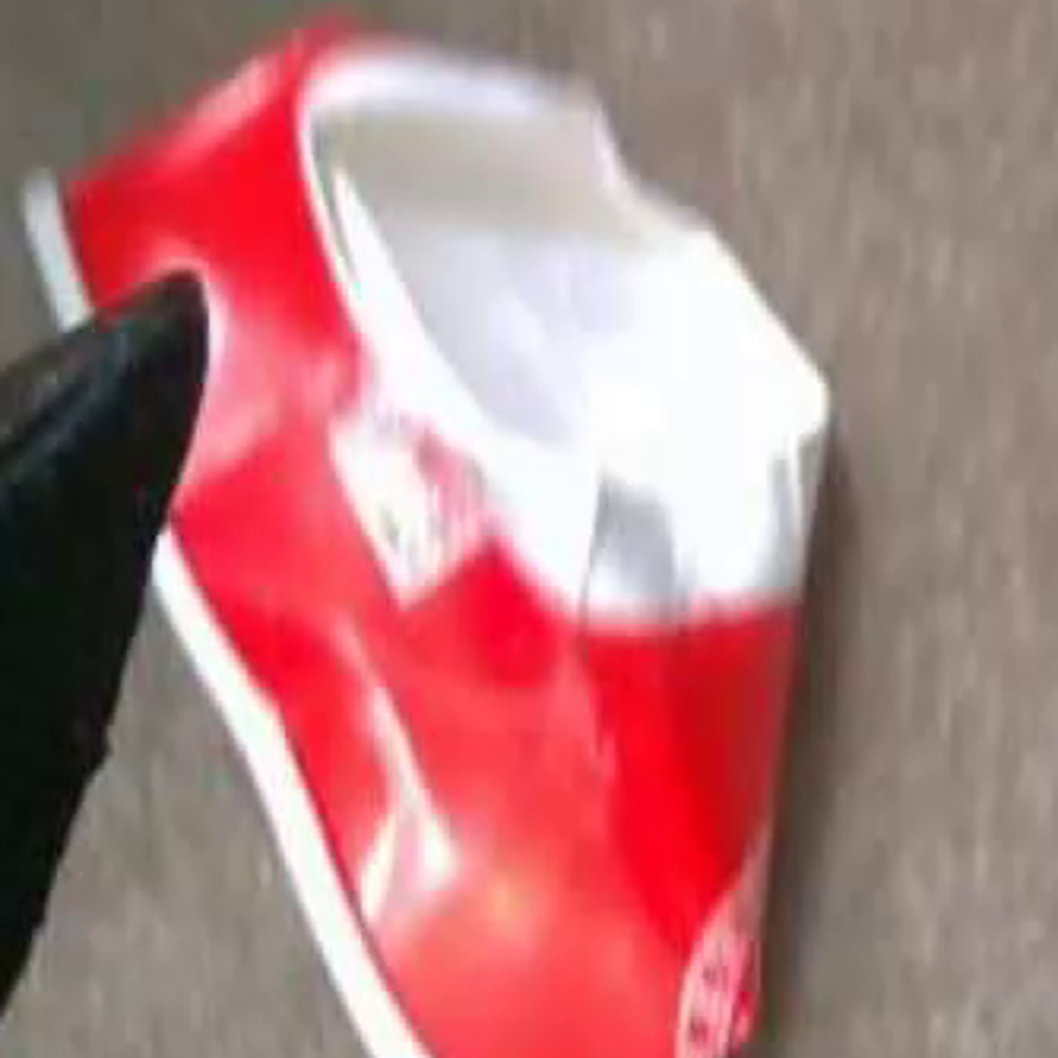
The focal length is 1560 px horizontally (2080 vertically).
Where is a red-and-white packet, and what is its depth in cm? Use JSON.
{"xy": [492, 517], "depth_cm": 25.6}
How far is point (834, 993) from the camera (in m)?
0.26
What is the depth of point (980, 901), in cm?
26.1
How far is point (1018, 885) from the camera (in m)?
0.26
